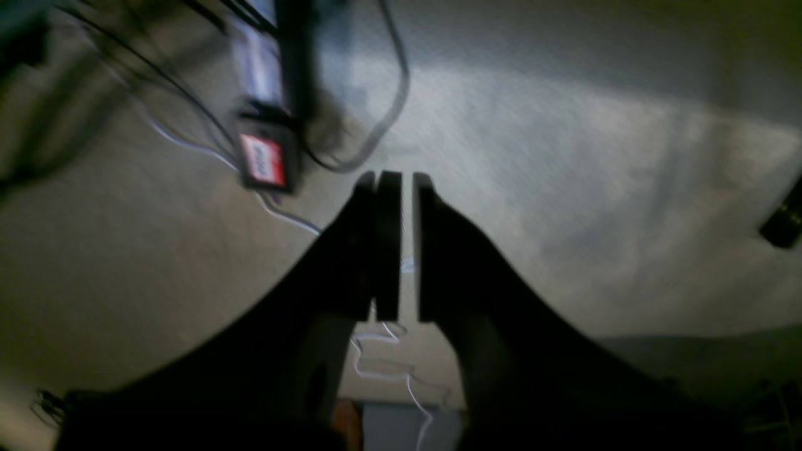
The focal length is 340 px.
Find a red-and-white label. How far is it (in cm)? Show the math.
Pixel: (263, 149)
Endpoints: (260, 137), (265, 182)
Span in the image = sqrt((265 - 260)^2 + (182 - 137)^2) = 45 px
Real span ≈ 7.8 cm
Depth = focal length * real span / span in the image = 340 * 7.8 / 45 = 58.9 cm
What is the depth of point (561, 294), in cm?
95.8
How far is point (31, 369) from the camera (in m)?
1.23
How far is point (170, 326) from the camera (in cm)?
105.9
